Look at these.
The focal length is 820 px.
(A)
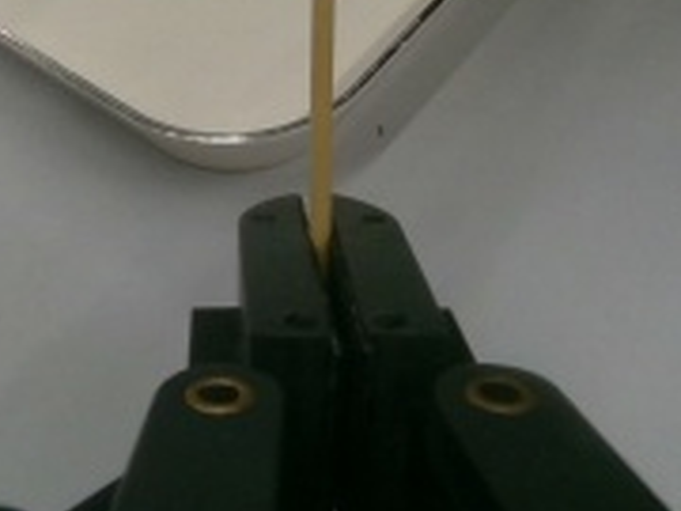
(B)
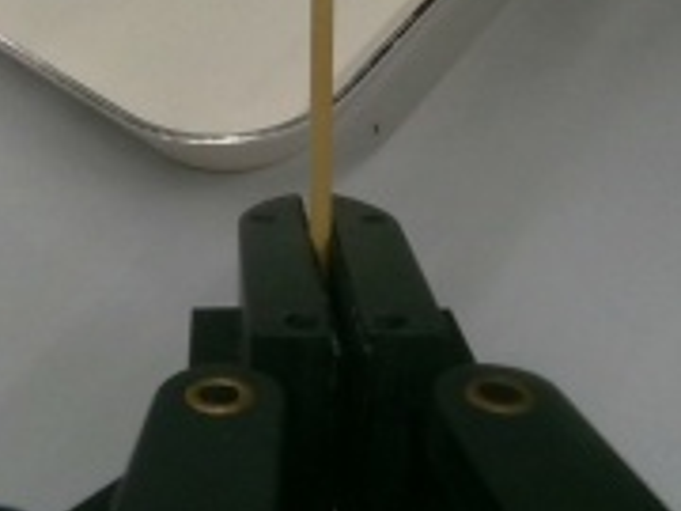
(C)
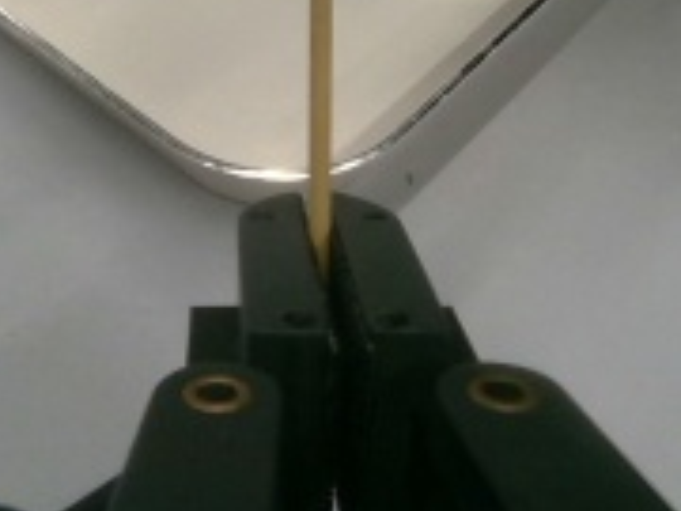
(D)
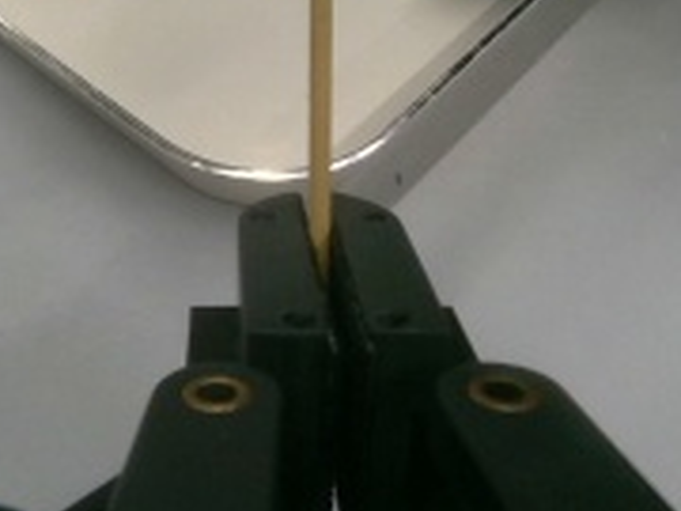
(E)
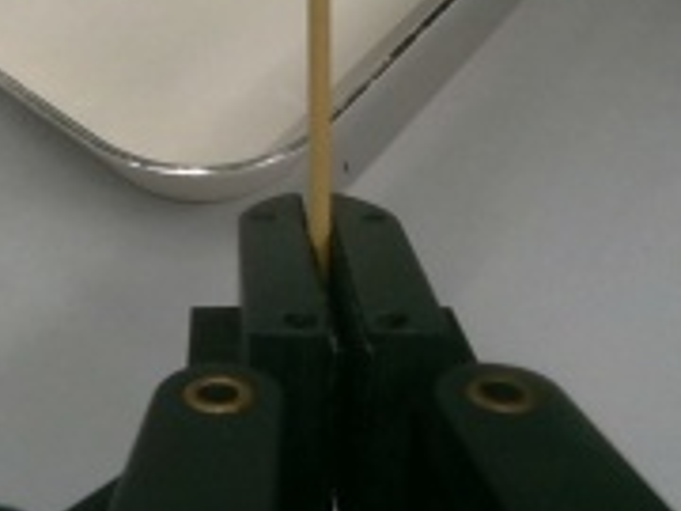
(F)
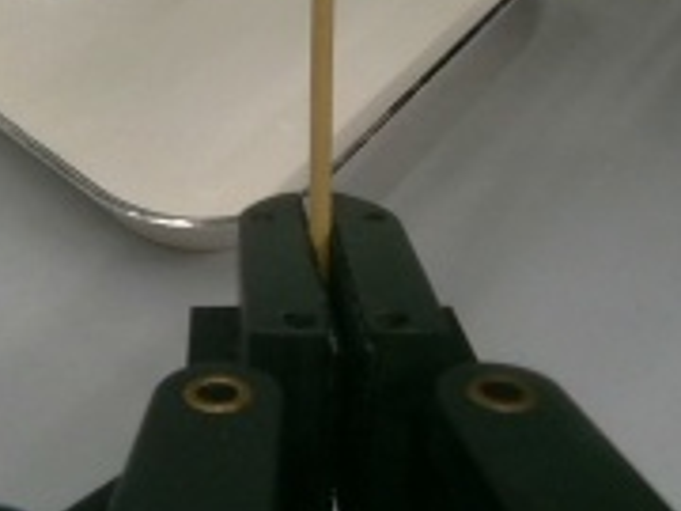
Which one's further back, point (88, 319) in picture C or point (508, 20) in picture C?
point (508, 20) in picture C
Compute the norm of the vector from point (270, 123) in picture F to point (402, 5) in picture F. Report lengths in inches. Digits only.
2.1
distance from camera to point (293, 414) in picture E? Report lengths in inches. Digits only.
3.1
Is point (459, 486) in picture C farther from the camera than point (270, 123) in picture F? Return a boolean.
False
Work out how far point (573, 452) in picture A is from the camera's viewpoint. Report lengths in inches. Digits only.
2.6
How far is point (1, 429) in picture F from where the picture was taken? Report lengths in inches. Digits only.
5.2
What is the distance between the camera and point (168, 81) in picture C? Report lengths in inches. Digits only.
6.9
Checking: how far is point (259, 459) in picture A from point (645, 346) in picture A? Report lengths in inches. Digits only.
4.1
